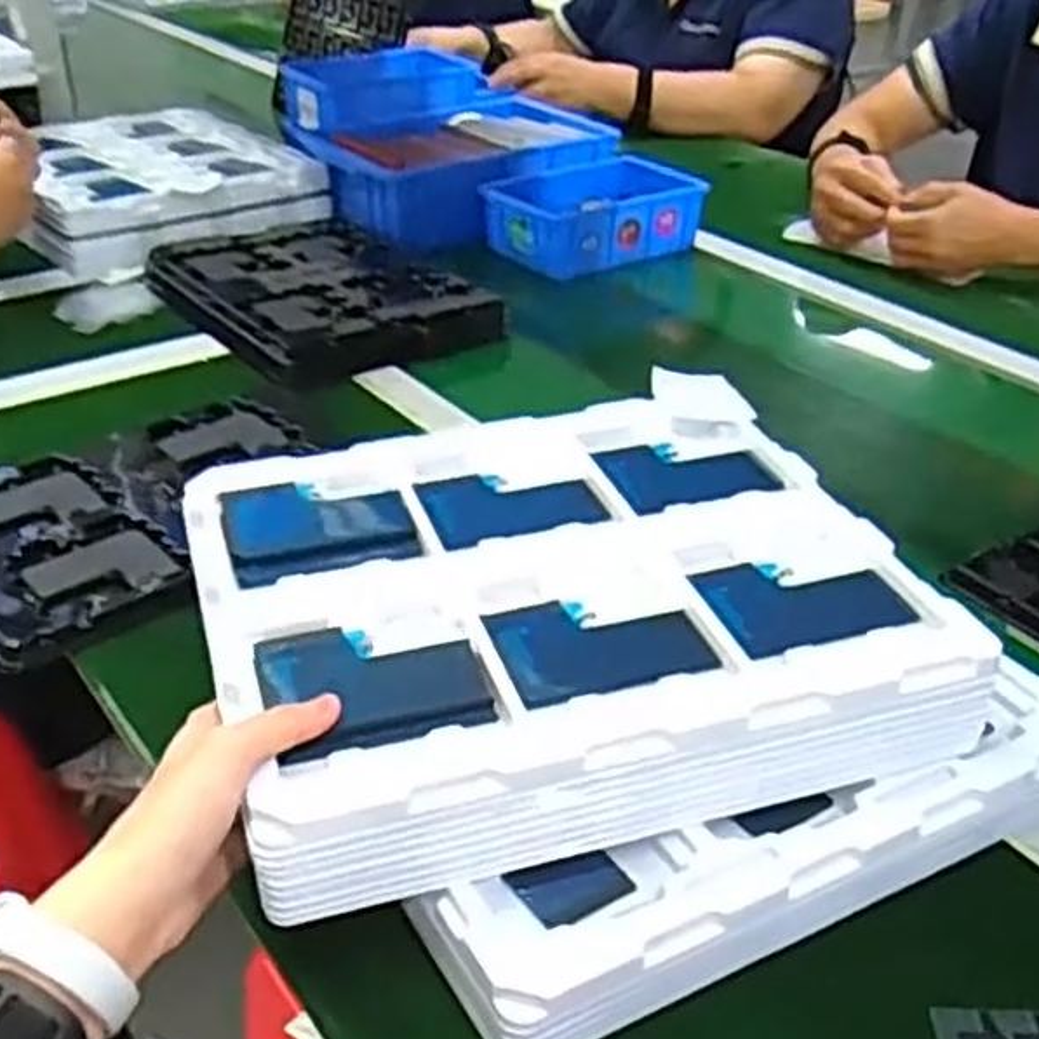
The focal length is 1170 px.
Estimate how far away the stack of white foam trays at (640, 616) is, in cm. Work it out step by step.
Edges: (246, 830), (998, 641)
True size ≈ 38.8 cm
Size in pixels = sqrt((998 - 246)^2 + (830 - 641)^2) = 775 px
Depth = focal length * true size / size in pixels = 1170 * 38.8 / 775 = 58.6 cm
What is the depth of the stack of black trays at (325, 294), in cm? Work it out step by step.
Edges: (146, 264), (505, 328)
True size ≈ 33.4 cm
Size in pixels = sqrt((505 - 146)^2 + (328 - 264)^2) = 365 px
Depth = focal length * true size / size in pixels = 1170 * 33.4 / 365 = 107.1 cm
